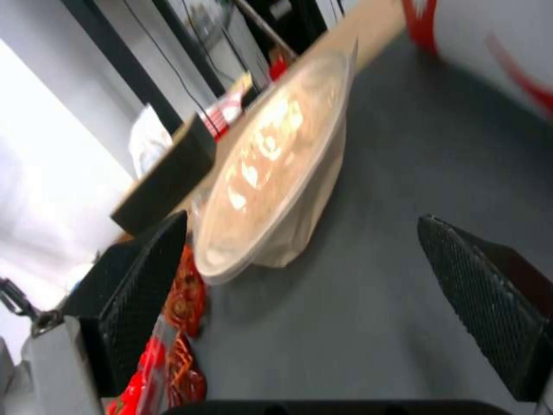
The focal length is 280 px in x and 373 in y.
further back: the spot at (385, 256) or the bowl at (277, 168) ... bowl at (277, 168)
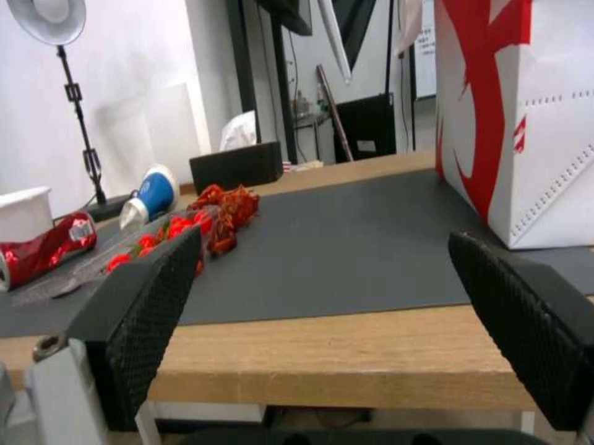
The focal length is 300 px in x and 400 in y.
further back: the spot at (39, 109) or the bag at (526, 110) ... spot at (39, 109)
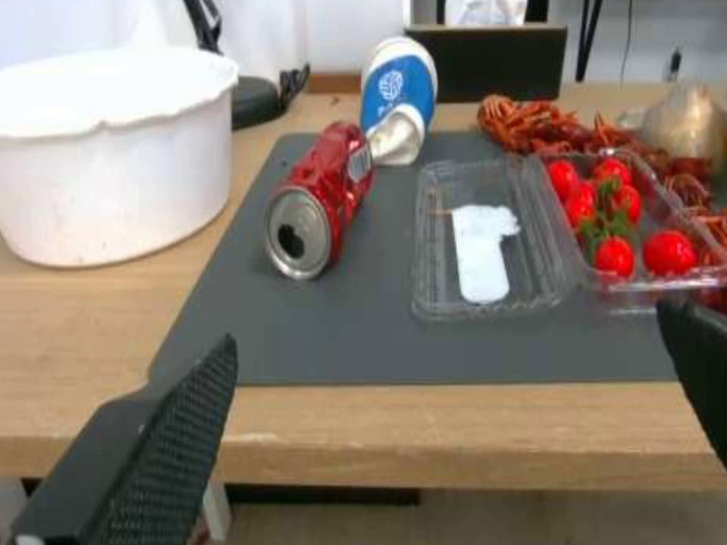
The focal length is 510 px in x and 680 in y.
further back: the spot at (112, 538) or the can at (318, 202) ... can at (318, 202)
